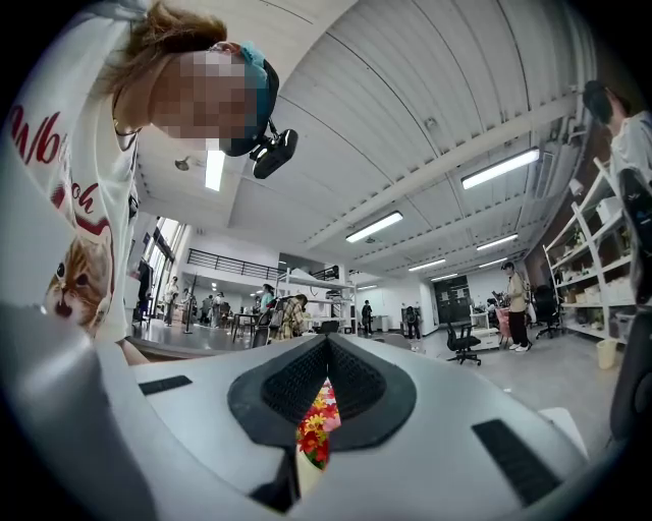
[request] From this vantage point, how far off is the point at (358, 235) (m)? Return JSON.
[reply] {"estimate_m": 2.98}
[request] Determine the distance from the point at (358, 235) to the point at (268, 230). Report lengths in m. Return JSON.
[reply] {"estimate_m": 2.10}
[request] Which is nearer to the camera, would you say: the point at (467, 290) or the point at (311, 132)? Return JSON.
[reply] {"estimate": "point at (311, 132)"}
